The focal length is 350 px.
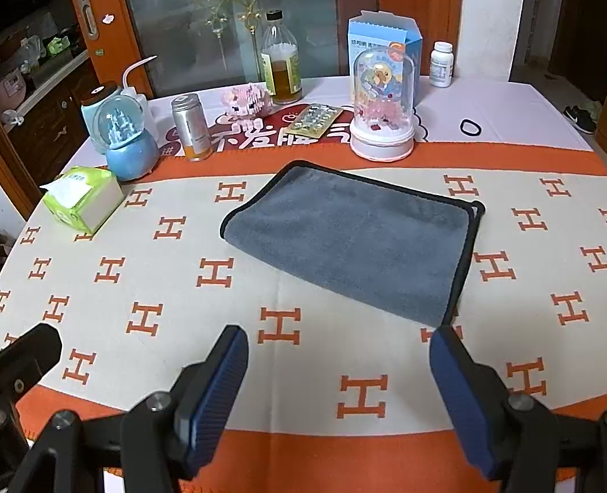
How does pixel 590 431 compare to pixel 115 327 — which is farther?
pixel 115 327

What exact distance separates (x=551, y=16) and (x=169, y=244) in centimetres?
359.5

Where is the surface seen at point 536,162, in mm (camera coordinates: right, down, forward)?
(403, -147, 503)

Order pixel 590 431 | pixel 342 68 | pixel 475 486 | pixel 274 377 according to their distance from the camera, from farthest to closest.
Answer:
pixel 342 68 → pixel 274 377 → pixel 475 486 → pixel 590 431

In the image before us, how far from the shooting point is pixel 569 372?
0.935 feet

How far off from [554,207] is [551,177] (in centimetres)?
8.0

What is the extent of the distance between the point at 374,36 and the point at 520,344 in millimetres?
542

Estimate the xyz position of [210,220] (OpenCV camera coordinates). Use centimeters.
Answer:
(-13.5, -3.7, 49.6)

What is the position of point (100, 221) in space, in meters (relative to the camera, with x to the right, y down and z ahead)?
(-0.341, -0.040, 0.518)

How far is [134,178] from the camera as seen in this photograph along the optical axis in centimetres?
58.1

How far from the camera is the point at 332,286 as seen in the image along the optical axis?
1.292ft

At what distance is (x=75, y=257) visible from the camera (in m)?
0.48

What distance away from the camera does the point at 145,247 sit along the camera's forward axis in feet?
1.57

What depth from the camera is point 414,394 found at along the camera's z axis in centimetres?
31.0

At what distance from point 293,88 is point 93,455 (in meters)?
0.71

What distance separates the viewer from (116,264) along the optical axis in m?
0.46

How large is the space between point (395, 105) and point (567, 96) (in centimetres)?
282.3

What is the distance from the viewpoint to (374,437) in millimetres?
289

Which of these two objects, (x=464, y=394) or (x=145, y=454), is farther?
(x=464, y=394)

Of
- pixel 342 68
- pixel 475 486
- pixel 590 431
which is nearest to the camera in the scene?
pixel 590 431

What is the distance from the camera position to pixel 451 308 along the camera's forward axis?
0.34 meters

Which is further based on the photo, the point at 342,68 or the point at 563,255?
the point at 342,68

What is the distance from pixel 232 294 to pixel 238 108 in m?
0.37
